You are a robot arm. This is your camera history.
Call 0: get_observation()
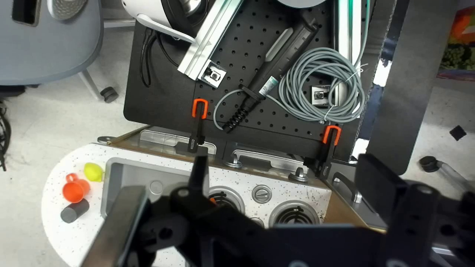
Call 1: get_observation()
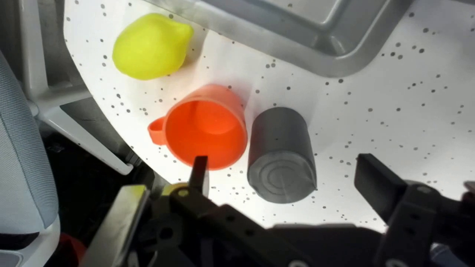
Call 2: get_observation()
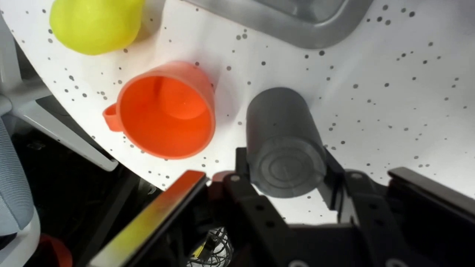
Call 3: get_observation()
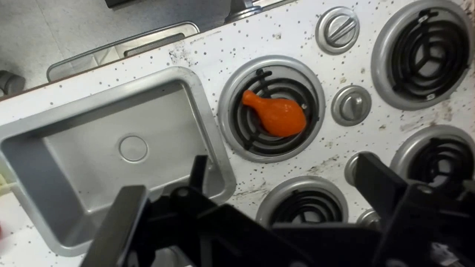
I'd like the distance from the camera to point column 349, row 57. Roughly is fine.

32 centimeters.

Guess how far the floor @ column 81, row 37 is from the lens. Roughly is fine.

78 centimeters.

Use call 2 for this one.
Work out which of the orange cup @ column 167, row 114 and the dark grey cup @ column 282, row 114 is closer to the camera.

The dark grey cup.

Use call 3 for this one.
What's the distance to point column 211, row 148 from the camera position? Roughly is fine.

32 centimeters.

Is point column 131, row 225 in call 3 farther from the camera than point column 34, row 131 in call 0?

No.

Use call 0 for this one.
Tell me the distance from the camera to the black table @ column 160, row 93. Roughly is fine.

54 centimeters.

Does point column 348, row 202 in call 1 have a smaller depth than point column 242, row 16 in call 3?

Yes.

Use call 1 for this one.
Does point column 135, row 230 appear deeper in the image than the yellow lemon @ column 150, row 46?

No.

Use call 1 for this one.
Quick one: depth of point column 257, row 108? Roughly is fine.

21 centimeters.

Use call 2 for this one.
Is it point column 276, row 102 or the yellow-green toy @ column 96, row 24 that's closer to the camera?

The yellow-green toy @ column 96, row 24.

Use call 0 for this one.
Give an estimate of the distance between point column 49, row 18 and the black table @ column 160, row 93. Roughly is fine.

50 centimeters.

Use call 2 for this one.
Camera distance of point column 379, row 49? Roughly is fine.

16 centimeters.

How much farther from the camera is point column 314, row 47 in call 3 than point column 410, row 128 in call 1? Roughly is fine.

11 centimeters.

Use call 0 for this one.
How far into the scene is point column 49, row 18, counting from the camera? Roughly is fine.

77 centimeters.

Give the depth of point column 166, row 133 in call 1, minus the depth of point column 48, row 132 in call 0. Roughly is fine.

-108 centimeters.

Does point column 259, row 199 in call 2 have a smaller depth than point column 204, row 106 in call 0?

Yes.

